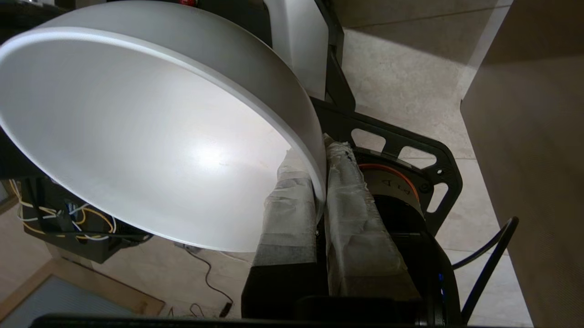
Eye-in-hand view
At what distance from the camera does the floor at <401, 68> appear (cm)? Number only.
66.1

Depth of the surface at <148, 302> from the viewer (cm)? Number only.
153.6

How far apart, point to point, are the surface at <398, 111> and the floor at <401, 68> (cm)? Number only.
10.8

